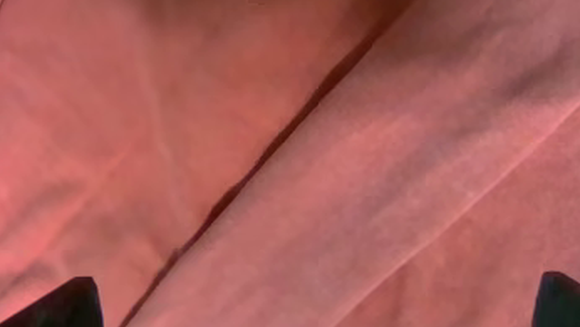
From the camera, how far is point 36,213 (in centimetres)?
21.4

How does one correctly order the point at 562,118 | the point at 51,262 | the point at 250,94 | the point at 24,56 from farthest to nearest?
the point at 51,262 > the point at 24,56 > the point at 250,94 > the point at 562,118

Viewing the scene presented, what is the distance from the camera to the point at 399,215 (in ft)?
0.535

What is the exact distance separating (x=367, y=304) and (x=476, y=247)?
4.1cm

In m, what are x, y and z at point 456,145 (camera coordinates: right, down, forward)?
(0.047, -0.005, 0.151)

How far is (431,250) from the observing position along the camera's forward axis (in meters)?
0.166

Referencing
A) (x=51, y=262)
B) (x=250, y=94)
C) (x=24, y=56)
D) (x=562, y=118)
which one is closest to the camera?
(x=562, y=118)

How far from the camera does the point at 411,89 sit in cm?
15.0

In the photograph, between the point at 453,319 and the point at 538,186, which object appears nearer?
the point at 538,186

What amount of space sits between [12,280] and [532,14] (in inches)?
8.54

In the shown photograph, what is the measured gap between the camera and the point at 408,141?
155 mm

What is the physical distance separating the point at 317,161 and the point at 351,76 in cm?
2.8

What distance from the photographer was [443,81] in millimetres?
147

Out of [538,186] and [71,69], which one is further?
[71,69]

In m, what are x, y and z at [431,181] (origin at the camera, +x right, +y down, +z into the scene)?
(0.041, 0.005, 0.157)

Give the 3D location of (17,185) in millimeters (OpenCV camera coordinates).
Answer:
(-103, 8, 212)

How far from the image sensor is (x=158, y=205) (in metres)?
0.194

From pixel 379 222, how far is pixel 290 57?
0.056 metres

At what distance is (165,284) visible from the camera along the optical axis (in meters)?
0.201

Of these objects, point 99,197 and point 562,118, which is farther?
point 99,197

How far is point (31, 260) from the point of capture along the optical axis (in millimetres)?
223

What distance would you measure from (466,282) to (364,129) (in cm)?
5.7
